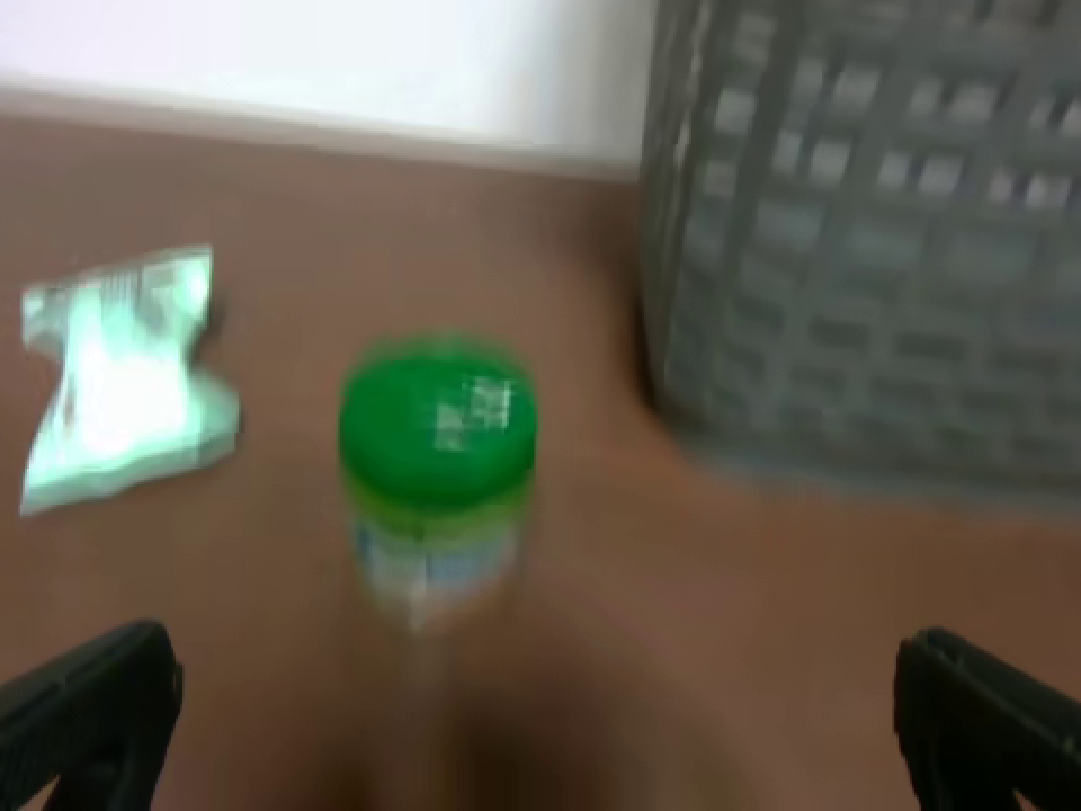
Prompt: Rotate the picture 90 degrees clockwise. Does the green-lidded jar at [440, 413] end up below or above the green packet at [140, 417]?
Response: below

Prompt: To pan the camera from the green-lidded jar at [440, 413] toward the green packet at [140, 417], which way should it turn, right or left?
Response: left

